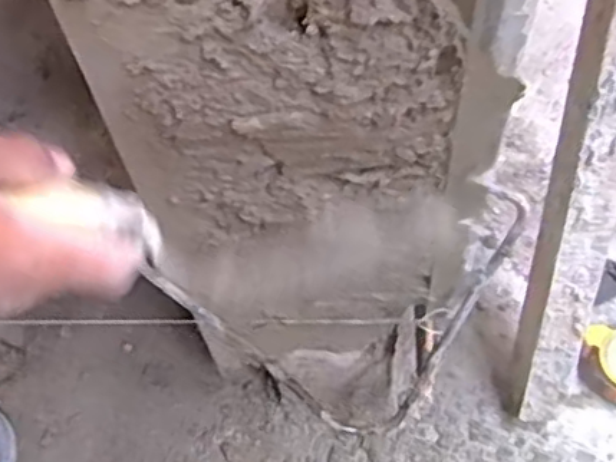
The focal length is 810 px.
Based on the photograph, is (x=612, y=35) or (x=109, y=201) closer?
(x=109, y=201)

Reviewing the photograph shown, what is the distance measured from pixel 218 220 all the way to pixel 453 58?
183 mm

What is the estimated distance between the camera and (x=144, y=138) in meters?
0.41

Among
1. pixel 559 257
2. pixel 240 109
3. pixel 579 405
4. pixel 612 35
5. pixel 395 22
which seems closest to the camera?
pixel 395 22

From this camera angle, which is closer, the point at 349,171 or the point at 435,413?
the point at 349,171

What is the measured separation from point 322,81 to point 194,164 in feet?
0.32

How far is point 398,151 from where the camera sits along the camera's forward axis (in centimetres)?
41.6

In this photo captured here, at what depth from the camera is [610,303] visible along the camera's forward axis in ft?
2.67

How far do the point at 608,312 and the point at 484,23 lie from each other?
0.55m

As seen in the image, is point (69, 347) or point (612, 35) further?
point (69, 347)

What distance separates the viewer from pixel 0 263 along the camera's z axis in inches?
12.66

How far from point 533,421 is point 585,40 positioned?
1.222ft

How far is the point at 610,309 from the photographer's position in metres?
0.81

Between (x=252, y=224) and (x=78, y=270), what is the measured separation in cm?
15.1

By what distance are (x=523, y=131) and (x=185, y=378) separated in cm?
46.6

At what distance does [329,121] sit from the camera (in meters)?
0.39

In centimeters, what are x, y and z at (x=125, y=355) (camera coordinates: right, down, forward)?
(-18.7, 12.7, 82.7)

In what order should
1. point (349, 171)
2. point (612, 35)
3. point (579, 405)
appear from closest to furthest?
point (349, 171) → point (612, 35) → point (579, 405)

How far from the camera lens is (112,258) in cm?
35.6

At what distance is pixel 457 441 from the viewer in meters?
0.76

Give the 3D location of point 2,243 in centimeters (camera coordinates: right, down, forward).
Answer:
(-12.1, 0.5, 31.9)

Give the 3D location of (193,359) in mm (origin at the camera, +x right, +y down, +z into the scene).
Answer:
(-116, 130, 819)

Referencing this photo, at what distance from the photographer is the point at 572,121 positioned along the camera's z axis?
582 mm
